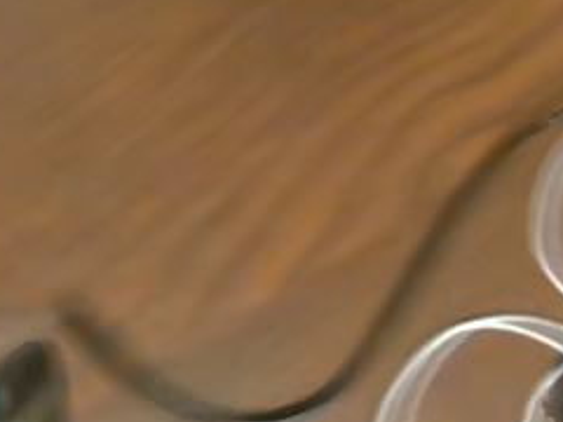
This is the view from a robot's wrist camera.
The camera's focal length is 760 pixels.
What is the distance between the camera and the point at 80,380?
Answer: 34.2 centimeters
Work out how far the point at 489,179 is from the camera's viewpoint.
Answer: 35.6 centimeters
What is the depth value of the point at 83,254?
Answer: 34.9 centimeters
